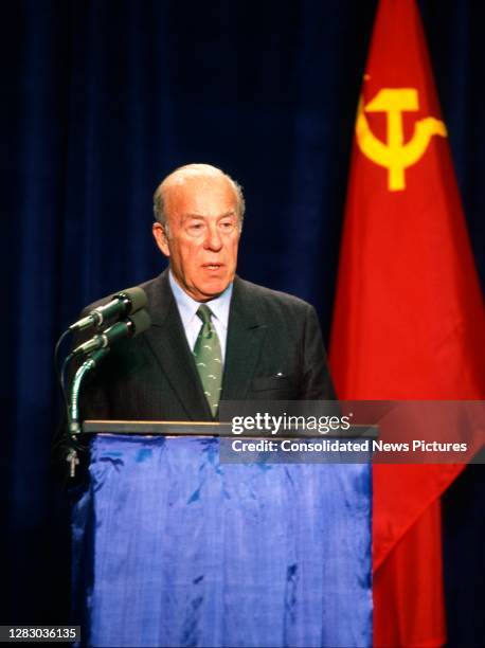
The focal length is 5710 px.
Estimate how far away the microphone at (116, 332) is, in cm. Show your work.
Opposite edges: (73, 354), (149, 316)
Real size parallel to the image plane ≈ 14.0 cm
Apparent size = √((149 - 73)² + (354 - 316)²) = 85 px
Distance = focal length × real size / apparent size = 5710 × 14.0 / 85 = 940.5 cm
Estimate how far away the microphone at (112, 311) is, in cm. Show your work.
Opposite edges: (71, 330), (145, 293)
Real size parallel to the image plane ≈ 13.7 cm
Apparent size = √((145 - 71)² + (330 - 293)²) = 83 px
Distance = focal length × real size / apparent size = 5710 × 13.7 / 83 = 942.5 cm
